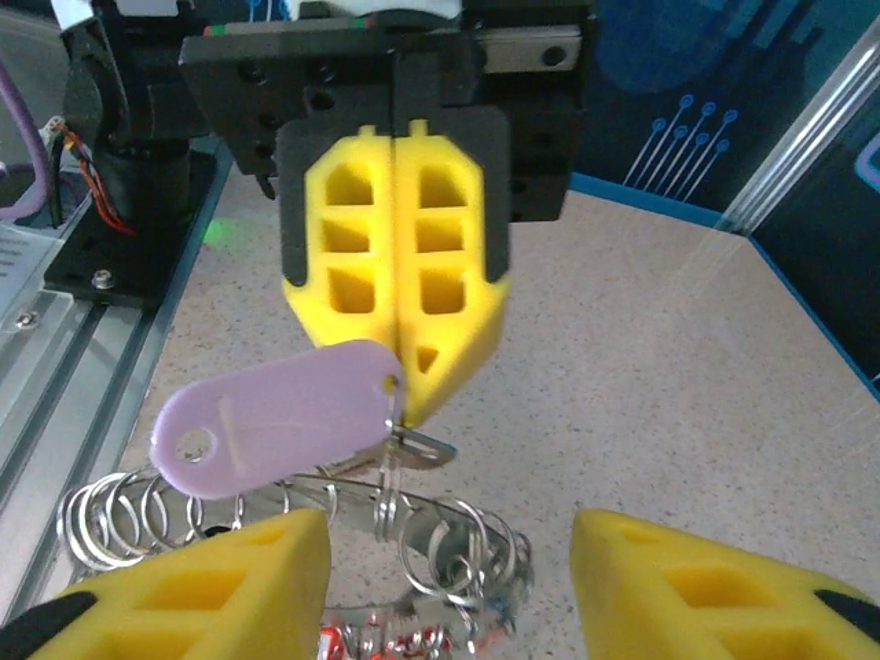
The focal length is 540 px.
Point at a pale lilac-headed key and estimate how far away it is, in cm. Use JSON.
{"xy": [282, 418], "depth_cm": 9.7}
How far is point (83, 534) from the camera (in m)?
0.252
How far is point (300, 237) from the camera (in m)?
0.118
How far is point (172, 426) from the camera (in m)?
0.082
